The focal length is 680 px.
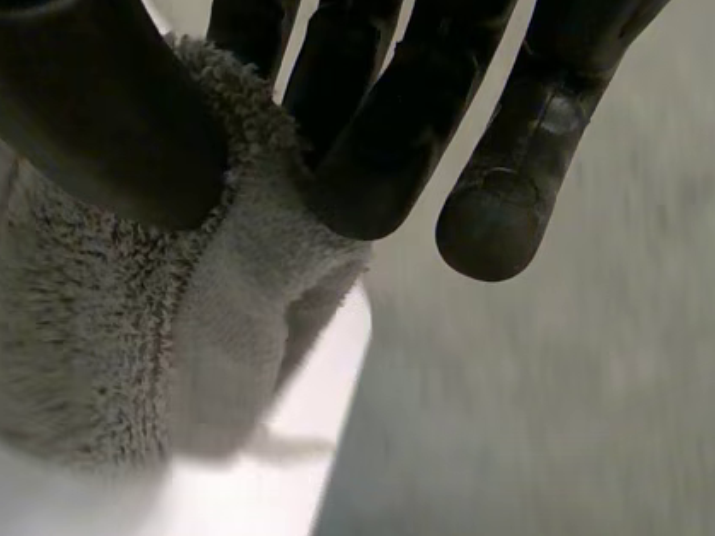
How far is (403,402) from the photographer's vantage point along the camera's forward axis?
694 millimetres

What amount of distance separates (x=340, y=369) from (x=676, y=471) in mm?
374

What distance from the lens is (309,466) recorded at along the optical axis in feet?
1.34

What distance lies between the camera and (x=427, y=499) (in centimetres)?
74.1

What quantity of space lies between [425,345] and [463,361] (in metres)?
0.04

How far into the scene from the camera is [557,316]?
63.3cm

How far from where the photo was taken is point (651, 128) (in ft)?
1.82

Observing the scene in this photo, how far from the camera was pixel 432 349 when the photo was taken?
0.67 m

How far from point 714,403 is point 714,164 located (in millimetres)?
224

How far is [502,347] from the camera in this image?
65.3 cm

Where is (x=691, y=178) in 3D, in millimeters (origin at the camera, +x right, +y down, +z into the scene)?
(262, -70, 565)

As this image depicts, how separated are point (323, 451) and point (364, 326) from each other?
0.595ft

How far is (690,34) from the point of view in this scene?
524mm

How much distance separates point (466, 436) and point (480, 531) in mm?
129

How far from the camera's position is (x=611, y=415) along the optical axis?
0.67 metres

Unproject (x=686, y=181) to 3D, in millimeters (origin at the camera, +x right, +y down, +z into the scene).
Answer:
(259, -68, 567)

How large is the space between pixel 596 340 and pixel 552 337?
0.124ft

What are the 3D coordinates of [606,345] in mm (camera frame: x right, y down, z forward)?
(223, 71, 637)
